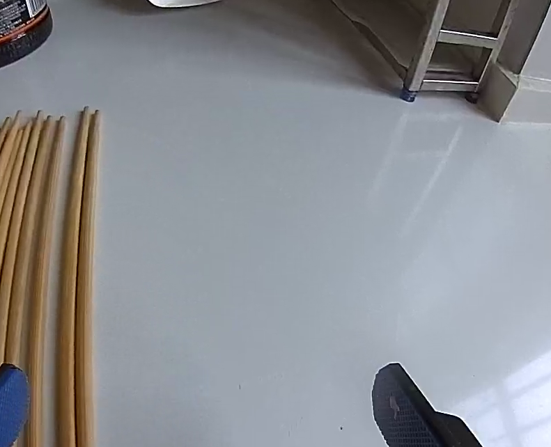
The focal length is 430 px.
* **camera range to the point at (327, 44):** 35.4 cm
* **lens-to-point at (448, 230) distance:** 24.3 cm
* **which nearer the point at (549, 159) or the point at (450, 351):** the point at (450, 351)
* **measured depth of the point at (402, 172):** 26.6 cm
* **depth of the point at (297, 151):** 26.3 cm
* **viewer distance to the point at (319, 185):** 24.8 cm
